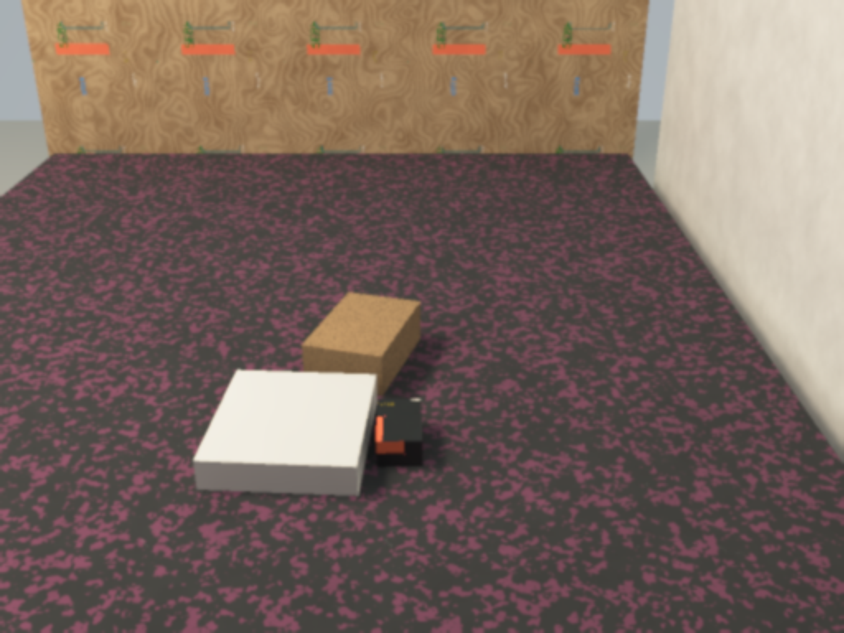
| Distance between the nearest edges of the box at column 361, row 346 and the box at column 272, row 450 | 0.012 meters |
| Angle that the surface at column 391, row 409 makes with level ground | 0° |
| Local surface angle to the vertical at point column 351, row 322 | 90° |
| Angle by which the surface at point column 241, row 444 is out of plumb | 90° |
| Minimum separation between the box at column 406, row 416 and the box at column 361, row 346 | 0.057 meters |
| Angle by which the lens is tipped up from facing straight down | 64° |
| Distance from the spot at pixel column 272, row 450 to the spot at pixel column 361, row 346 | 0.195 meters |
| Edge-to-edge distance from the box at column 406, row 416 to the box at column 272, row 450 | 0.007 meters |
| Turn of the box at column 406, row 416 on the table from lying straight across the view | 89° |
